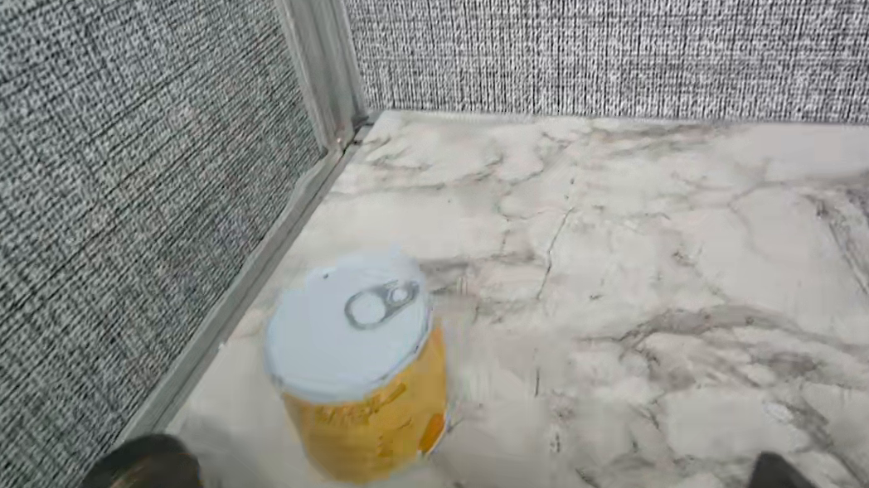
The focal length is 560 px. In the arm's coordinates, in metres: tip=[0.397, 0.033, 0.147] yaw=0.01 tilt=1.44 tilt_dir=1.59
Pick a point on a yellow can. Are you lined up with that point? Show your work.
Yellow can: pixel (362, 373)
Where the gripper would land if lowered vertically: below the image
Error right in the image ~ -0.048 m
Error up in the image ~ 0.087 m
Image right, in the arm's axes = (cos(yaw), sin(yaw)) = (cos(0.01), sin(0.01)) = (1.000, 0.010)
Image up, in the arm's axes = (-sin(yaw), cos(yaw)) = (-0.010, 1.000)
Move = error right * image right + error up * image up = -0.048 * (1.000, 0.010) + 0.087 * (-0.010, 1.000) = (-0.049, 0.087) m
New position = tip + move = (0.397, 0.033) + (-0.049, 0.087) = (0.348, 0.120) m
Length of the move = sqrt((-0.049)**2 + 0.087**2) = 0.100 m
Lined up (within 0.02 m)? 0.100 >= 0.02, so no
